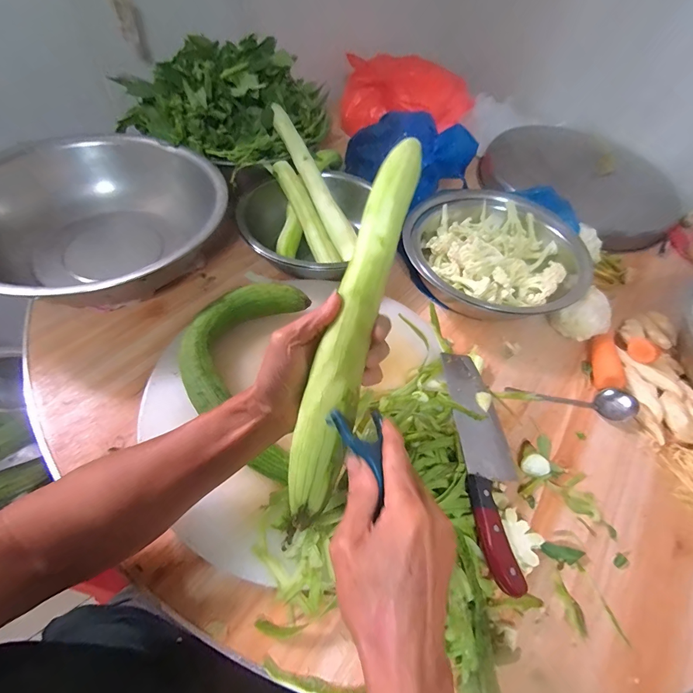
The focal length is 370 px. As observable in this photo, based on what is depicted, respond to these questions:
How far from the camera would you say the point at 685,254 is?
2.491 feet

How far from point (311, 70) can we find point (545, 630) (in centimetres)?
153.9

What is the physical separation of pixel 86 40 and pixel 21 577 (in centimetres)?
95.3

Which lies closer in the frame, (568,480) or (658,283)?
(568,480)

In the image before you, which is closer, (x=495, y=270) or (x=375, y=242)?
(x=375, y=242)

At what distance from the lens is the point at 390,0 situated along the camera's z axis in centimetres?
117.9

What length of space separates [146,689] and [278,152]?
74.8cm

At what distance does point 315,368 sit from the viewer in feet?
1.043

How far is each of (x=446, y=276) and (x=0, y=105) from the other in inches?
40.44

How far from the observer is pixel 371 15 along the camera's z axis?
1.188 metres

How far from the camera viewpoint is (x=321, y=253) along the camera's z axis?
2.112ft

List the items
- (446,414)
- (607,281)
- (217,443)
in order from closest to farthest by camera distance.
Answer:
1. (217,443)
2. (446,414)
3. (607,281)

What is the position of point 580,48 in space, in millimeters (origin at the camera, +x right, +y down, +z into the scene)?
(567, -721, 900)

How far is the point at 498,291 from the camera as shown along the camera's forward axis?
58.1 centimetres

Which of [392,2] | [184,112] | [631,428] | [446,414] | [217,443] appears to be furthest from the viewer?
[392,2]

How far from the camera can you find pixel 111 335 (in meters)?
0.538

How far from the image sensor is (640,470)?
0.493m

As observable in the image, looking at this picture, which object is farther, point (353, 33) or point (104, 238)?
point (353, 33)

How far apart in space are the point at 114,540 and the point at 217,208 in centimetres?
43.3

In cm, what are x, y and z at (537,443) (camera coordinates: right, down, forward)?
(25.9, 13.2, 50.3)

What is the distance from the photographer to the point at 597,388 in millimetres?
556

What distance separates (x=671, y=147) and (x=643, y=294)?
0.496 meters

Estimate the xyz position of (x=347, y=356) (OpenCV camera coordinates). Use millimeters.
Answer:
(1, 8, 314)
